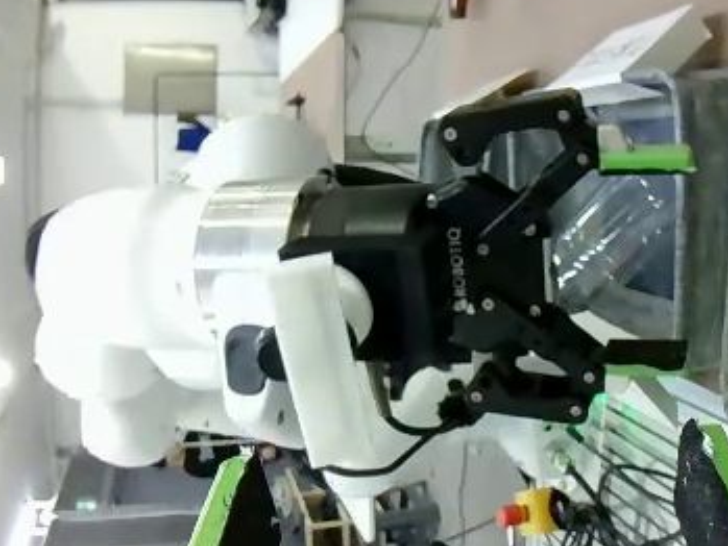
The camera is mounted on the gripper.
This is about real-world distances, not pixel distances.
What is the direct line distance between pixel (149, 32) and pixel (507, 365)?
approximately 5.718 m

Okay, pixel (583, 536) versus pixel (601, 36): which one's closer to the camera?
pixel (601, 36)

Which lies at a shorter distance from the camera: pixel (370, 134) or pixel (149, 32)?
pixel (370, 134)

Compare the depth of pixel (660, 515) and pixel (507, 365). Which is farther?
pixel (660, 515)

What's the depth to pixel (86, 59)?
approximately 5.438 m

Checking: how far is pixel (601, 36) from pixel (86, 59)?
approximately 5.454 m

